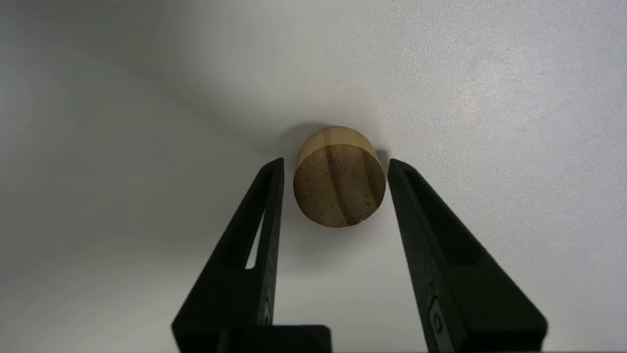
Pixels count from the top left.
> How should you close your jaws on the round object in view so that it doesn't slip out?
Centre it, then squeeze gently and evenly
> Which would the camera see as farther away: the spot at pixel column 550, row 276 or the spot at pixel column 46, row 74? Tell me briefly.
The spot at pixel column 550, row 276 is farther.
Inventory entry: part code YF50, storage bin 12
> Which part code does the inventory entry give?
YF50
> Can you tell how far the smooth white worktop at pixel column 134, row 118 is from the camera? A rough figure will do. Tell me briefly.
13 cm or so.
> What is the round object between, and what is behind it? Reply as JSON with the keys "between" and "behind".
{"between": "two black gripper fingers", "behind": "a plain pale surface"}
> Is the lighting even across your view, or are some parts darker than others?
Uneven, darker towards the left
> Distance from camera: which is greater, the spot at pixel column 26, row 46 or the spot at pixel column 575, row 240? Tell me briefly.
The spot at pixel column 575, row 240 is the farther one.
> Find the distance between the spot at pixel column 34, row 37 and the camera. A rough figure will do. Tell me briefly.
It's about 12 cm away.
